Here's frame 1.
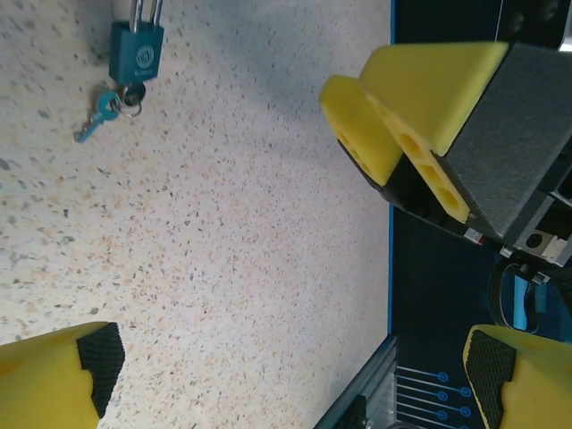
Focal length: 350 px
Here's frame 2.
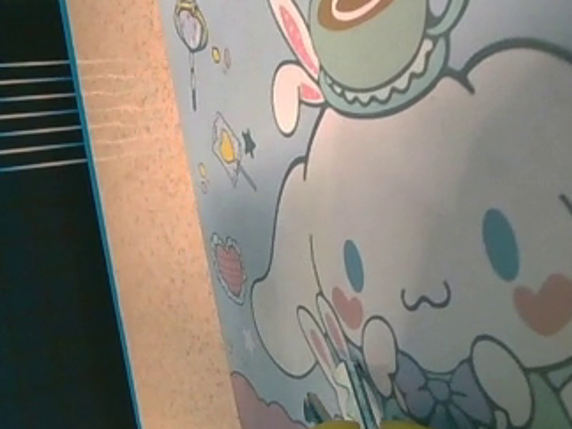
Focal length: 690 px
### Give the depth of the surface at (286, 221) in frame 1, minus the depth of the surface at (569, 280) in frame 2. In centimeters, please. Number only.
24.1

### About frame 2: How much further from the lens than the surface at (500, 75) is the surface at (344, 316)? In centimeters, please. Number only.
4.0

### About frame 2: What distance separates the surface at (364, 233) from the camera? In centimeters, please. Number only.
10.7

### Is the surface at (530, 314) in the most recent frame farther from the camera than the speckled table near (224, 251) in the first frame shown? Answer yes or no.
no

